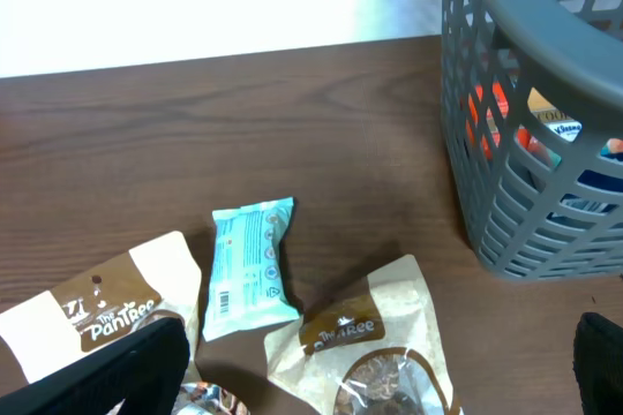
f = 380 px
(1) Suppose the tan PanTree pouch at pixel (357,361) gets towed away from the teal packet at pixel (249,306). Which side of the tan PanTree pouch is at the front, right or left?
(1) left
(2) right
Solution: 2
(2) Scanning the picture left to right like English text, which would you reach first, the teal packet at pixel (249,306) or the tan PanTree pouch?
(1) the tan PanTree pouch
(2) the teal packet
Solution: 2
